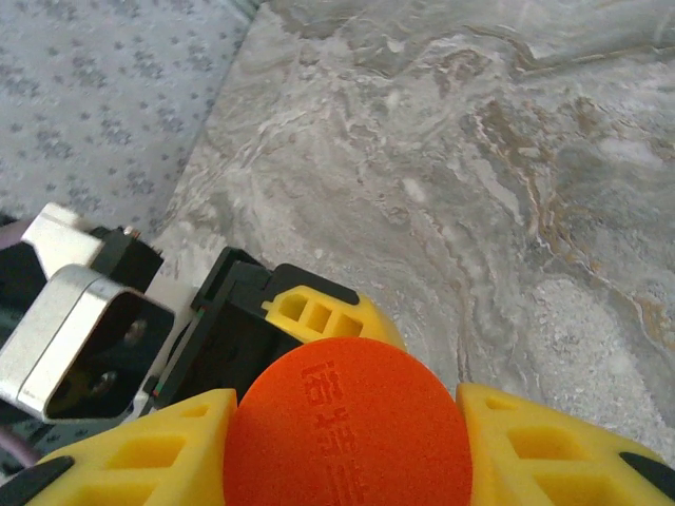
A string stretched from the round orange cap located at (348, 422) to point (252, 155) would measure 50.5 cm.
In this image, the depth of the round orange cap located at (348, 422) is roughly 8.2 cm.
The picture puts point (556, 213) at a depth of 28.2 cm.
Measured in 3D, the distance from point (556, 213) to point (283, 425) is 26.3 cm.
The camera sees point (591, 342) at a depth of 24.7 cm.
